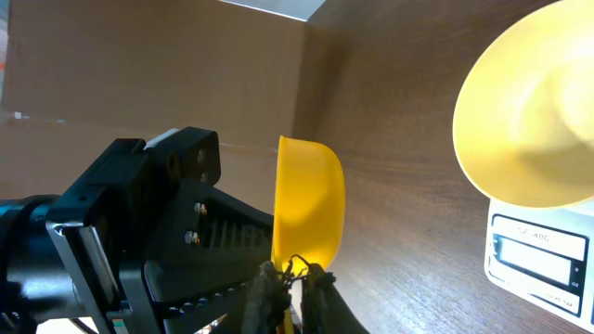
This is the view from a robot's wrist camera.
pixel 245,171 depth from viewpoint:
923 mm
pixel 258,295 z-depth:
70 mm
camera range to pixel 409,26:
433 mm
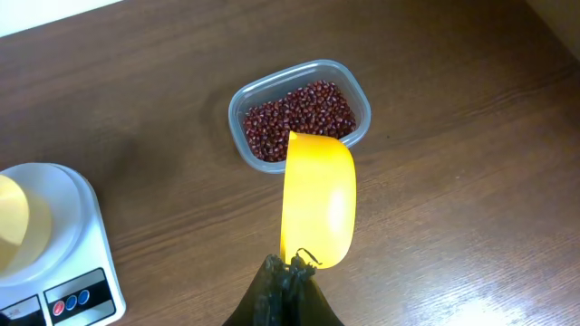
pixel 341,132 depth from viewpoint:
366 mm
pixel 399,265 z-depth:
358 mm
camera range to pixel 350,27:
478 mm
